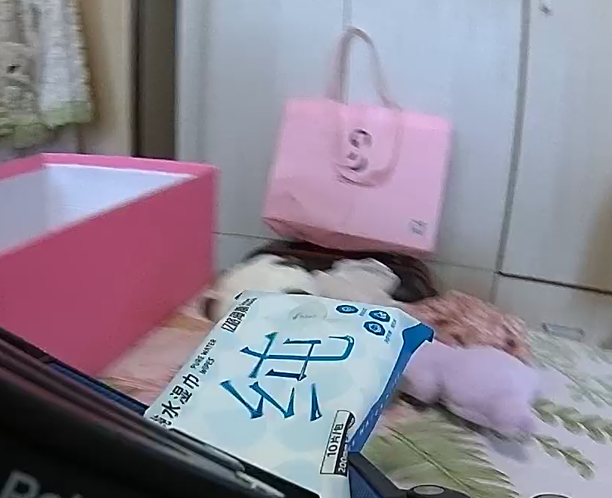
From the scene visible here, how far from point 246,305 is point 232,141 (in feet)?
3.296

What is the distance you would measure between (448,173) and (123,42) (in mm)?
803

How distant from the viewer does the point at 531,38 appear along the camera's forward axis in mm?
996

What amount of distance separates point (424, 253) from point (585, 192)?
39.7 cm

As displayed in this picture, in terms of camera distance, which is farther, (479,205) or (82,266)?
(479,205)

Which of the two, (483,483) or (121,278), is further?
(121,278)

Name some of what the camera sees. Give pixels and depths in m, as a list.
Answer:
- purple plush (473,387): 0.325 m

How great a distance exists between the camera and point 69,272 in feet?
0.983

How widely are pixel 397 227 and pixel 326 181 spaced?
153 millimetres

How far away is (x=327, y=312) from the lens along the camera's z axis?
0.190m

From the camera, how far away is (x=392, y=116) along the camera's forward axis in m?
1.019

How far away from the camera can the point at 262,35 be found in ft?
3.585

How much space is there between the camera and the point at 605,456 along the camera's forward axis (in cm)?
31.3

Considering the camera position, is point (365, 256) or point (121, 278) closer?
point (121, 278)

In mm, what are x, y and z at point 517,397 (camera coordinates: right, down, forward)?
(127, 83, 308)

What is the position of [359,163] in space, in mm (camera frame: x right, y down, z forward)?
(99, -155, 1018)

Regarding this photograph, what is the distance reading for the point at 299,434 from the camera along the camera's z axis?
0.144 meters

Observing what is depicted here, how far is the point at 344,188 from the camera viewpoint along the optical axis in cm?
101.4
